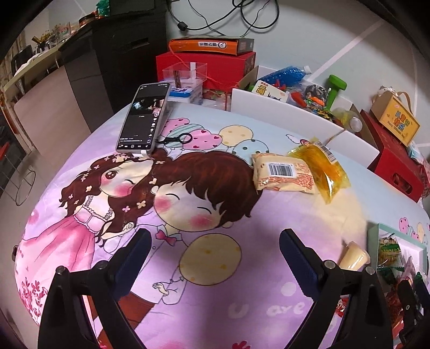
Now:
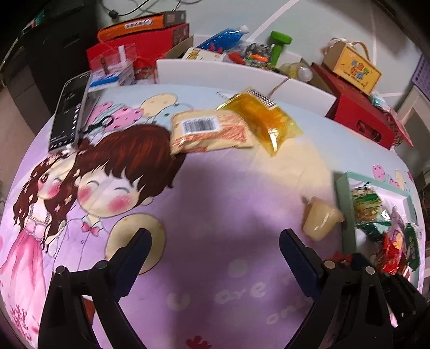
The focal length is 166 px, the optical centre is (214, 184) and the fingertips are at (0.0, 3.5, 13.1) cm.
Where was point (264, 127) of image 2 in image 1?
[325, 178]
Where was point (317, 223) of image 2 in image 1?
[350, 263]
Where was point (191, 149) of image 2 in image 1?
[269, 187]
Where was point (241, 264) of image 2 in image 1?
[291, 286]
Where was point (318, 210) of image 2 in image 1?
[353, 252]
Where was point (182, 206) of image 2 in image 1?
[256, 234]
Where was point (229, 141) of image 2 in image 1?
[298, 186]
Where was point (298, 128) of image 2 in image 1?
[348, 182]
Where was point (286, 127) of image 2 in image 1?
[341, 180]
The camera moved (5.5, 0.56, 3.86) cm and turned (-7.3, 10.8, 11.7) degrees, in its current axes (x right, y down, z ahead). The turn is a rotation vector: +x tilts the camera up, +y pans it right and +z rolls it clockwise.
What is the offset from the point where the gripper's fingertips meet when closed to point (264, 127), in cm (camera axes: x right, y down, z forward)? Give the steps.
Match in image 1: (325, 178)
Lens distortion: too large to triangulate
Depth by eye ≈ 19.3 cm
Right of the camera ≈ 6.3 cm
Down from the camera ≈ -7.2 cm
From the fingertips = (right, down, depth) − fingertips = (6.3, -7.2, 19.3) − (0.0, 3.5, 13.1) = (6.3, -10.7, 6.2) cm
If I closed now, would that point be between the fingertips? no
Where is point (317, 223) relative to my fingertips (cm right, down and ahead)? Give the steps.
Match in image 1: (350, 263)
Lens distortion: too large to triangulate
Depth by eye ≈ 14.6 cm
Right of the camera ≈ 10.8 cm
Down from the camera ≈ 4.1 cm
From the fingertips = (right, down, depth) − fingertips = (10.8, 4.1, 14.6) − (0.0, 3.5, 13.1) = (10.8, 0.6, 1.5) cm
If I closed now, would that point be between the fingertips? no
